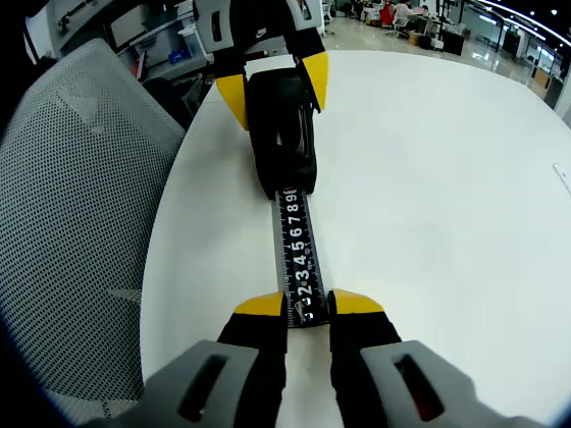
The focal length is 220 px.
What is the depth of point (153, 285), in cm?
12.7
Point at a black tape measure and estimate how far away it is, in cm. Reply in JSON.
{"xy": [299, 270], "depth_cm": 12.2}
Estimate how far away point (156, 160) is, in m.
0.21
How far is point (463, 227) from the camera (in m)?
0.15
